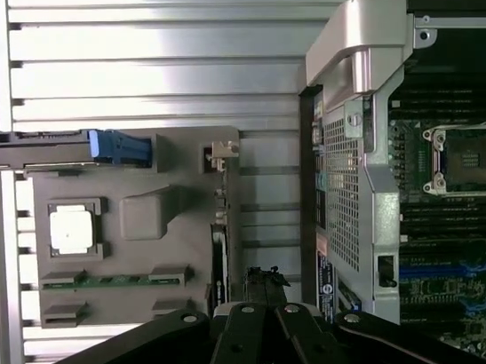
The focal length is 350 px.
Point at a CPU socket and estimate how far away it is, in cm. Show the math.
Location: (470, 154)
Edges: (468, 125), (468, 195)
Apparent size = 195 - 125 = 70 px
Actual size: about 7.4 cm
Depth = focal length * actual size / apparent size = 350 * 7.4 / 70 = 37.0 cm
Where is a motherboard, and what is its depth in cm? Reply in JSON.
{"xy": [459, 139], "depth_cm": 36.5}
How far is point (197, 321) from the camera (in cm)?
9.9
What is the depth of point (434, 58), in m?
0.294
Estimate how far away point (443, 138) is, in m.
0.360
